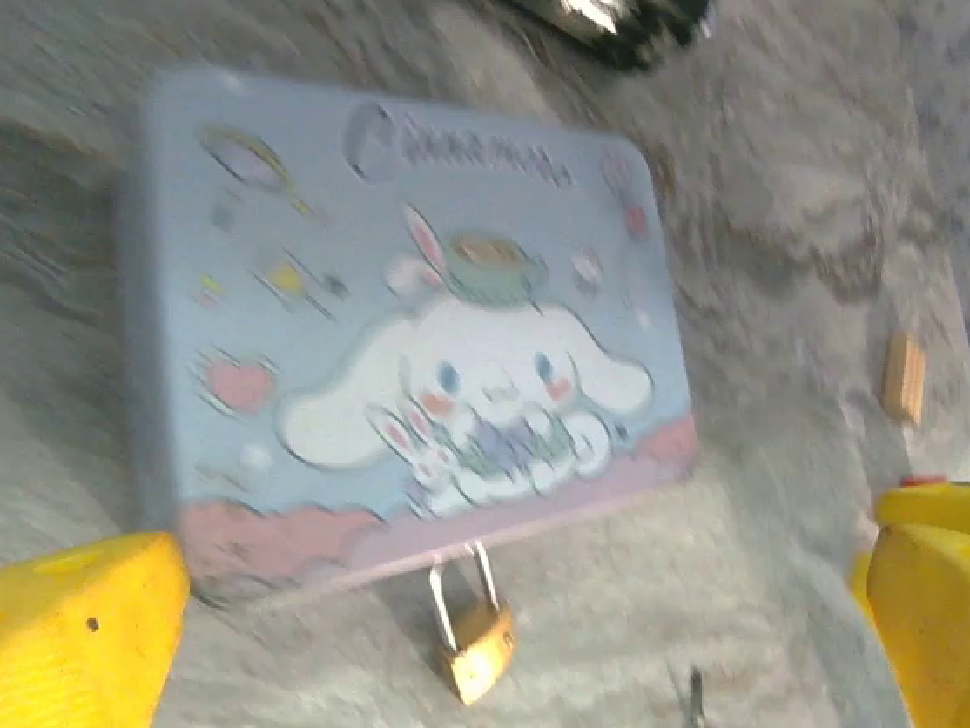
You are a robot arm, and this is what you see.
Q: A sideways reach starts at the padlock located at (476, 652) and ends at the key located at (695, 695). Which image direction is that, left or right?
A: right
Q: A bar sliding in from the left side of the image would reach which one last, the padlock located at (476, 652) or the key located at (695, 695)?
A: the key
